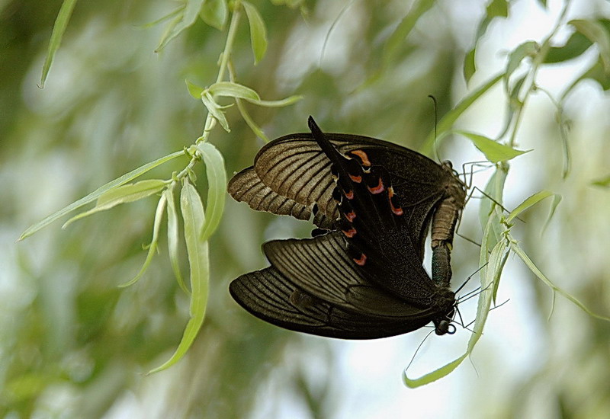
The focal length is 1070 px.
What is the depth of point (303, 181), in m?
0.303
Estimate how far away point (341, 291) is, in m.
0.295
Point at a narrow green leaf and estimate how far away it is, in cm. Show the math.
Position in the image: (197, 269)
Opposite edges: (180, 359), (194, 187)
Size in the image = √((194 − 180)² + (359 − 187)²) = 173 px
Real size ≈ 4.5 cm
Depth = focal length × real size / size in the image = 1070 × 4.5 / 173 = 27.8 cm
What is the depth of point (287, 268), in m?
0.284
